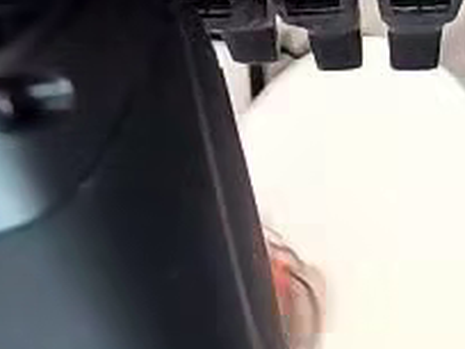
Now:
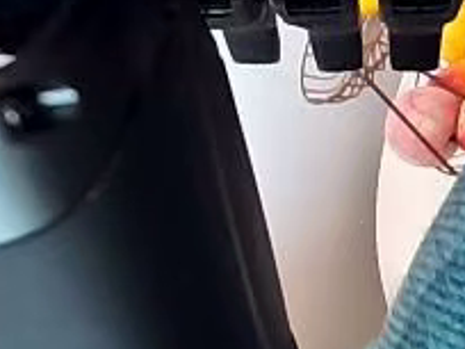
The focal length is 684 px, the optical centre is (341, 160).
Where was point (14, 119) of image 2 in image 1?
on the gripper
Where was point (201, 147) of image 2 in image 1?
on the gripper
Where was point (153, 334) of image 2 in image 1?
on the gripper
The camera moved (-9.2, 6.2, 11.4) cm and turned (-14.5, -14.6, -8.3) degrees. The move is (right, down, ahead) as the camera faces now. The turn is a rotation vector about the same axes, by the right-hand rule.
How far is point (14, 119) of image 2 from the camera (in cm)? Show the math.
In image 1: it moves with the camera, so can't triangulate
Estimated depth ≈ 4.8 cm
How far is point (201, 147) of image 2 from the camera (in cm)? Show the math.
In image 1: it moves with the camera, so can't triangulate
Estimated depth ≈ 6.4 cm
